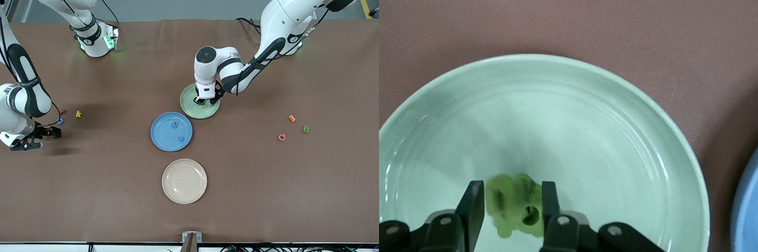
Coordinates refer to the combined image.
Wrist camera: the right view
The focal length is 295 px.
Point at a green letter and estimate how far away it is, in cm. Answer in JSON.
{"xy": [516, 203], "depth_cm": 16.4}
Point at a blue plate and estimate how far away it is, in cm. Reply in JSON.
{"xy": [756, 210], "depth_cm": 17.4}
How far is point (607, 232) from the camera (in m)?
0.110
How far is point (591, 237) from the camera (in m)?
0.115
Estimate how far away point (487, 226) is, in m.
0.187
